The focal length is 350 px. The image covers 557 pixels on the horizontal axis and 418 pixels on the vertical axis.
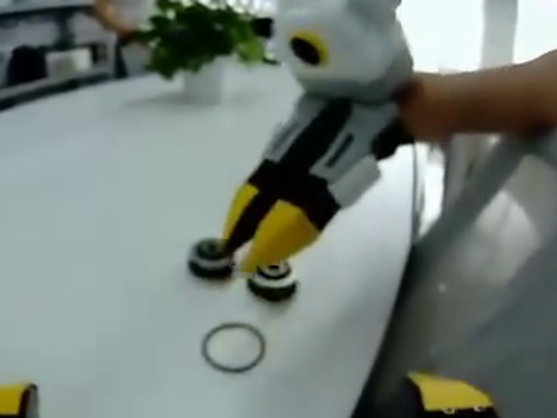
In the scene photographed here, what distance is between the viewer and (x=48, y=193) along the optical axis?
1.302ft

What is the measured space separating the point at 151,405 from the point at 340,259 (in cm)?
22.0

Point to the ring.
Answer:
[234, 345]

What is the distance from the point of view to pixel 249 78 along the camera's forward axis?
53.11 inches

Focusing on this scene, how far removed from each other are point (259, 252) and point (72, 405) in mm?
153

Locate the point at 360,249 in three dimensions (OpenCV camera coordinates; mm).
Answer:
(86, 41, 358)

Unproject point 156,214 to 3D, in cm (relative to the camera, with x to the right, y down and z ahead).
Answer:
(-13.5, 0.6, 37.6)

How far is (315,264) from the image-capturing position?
32.8cm

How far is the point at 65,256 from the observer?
0.955ft

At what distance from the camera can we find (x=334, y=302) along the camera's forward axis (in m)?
0.284

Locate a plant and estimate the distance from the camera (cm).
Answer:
[194, 32], 79.4 cm

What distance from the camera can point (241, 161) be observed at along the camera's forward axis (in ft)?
1.765

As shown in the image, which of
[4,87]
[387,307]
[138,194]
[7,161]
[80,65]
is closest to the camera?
[387,307]

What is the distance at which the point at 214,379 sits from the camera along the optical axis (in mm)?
207

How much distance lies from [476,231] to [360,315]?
0.145m

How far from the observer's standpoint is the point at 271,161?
0.234 meters

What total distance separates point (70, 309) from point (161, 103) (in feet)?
2.482

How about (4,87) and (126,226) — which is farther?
(4,87)

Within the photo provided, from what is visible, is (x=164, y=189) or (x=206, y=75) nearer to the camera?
(x=164, y=189)
